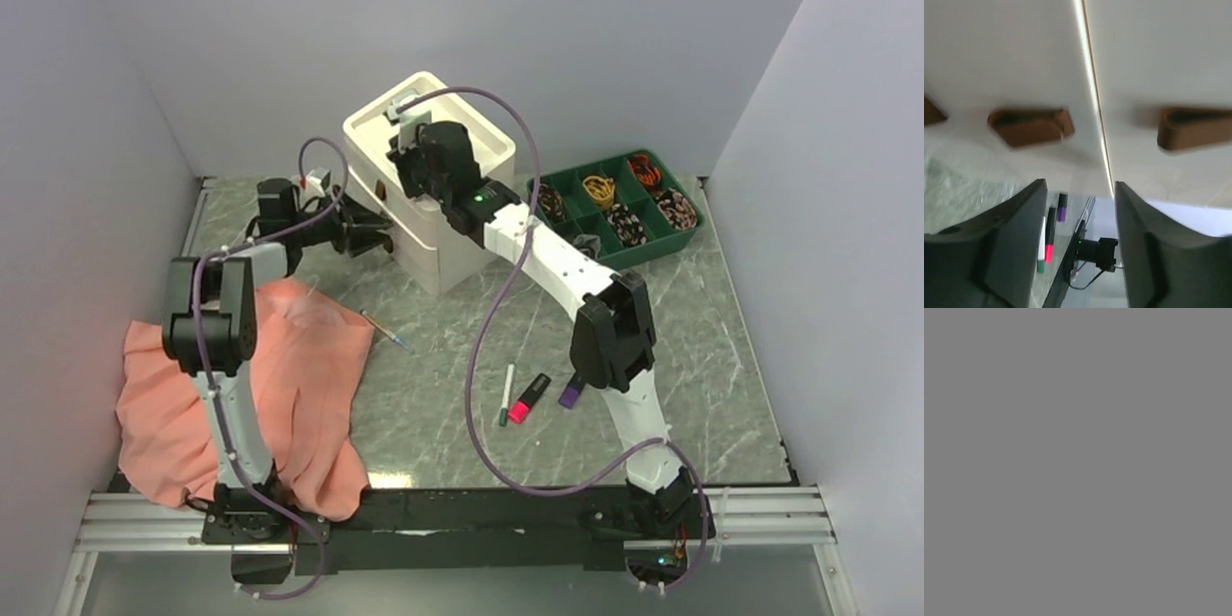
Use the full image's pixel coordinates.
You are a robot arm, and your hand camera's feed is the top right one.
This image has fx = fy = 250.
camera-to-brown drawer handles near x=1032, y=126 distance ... 5 inches
